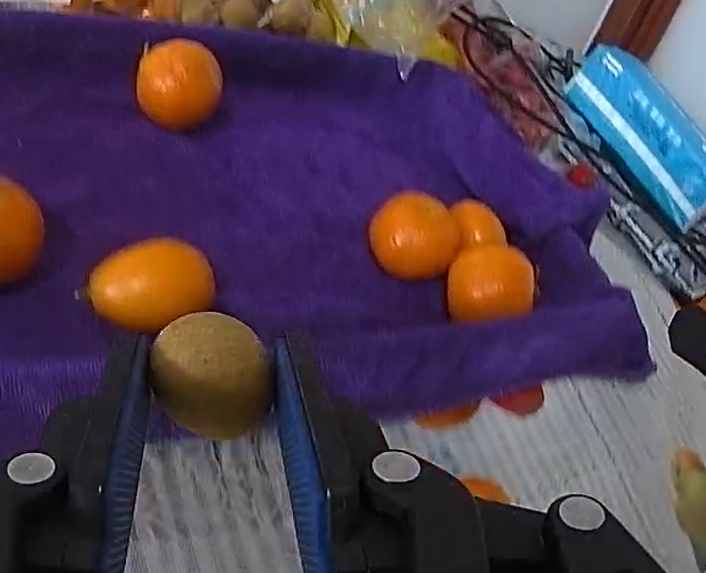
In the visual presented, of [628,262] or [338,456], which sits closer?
[338,456]

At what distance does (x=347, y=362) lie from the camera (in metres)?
0.20

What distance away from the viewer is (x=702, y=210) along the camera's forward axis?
1.415 ft

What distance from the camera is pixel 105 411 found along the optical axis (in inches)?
3.39

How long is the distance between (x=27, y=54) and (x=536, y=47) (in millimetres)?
413

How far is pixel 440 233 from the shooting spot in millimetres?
276

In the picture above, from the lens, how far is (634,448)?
0.954 ft

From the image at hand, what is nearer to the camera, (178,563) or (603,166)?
(178,563)

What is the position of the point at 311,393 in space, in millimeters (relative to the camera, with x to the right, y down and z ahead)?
(-6, 17, 98)

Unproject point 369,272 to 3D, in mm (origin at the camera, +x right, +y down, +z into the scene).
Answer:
(7, -6, 281)

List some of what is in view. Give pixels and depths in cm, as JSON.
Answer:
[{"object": "purple towel", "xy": [272, 148], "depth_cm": 31.3}, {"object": "brown kiwi", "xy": [211, 372], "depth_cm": 10.6}]

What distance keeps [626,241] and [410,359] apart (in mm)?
282

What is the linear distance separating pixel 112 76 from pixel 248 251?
0.12 meters

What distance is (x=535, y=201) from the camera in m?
0.33

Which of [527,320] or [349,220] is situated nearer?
[527,320]

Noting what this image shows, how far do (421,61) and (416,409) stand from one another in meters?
0.24

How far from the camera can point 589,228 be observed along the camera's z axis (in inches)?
13.20

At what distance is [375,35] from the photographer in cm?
36.0
